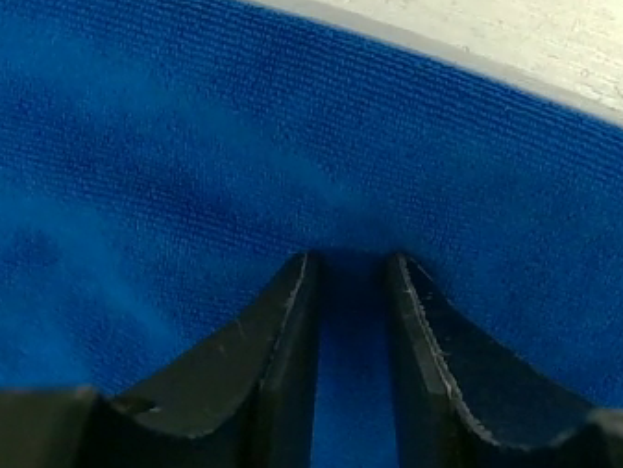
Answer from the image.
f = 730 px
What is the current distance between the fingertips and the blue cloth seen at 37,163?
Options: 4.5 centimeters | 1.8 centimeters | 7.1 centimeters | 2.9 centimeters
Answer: 7.1 centimeters
